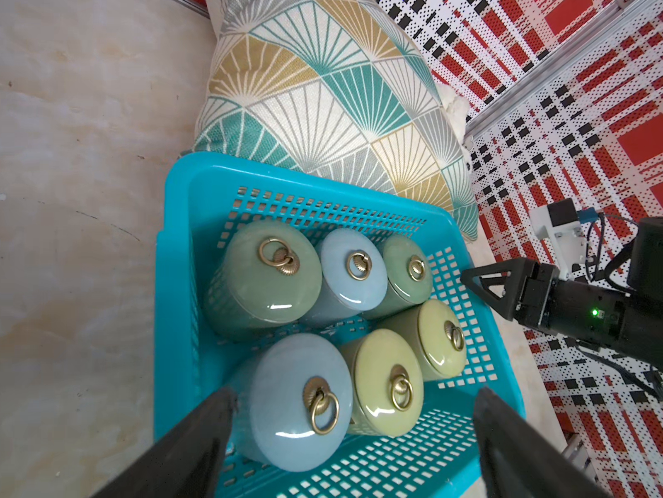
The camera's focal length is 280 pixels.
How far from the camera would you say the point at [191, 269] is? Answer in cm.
18.7
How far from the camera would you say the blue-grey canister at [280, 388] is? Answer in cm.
18.3
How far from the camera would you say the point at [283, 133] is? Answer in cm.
22.7
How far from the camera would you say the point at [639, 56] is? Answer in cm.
52.9
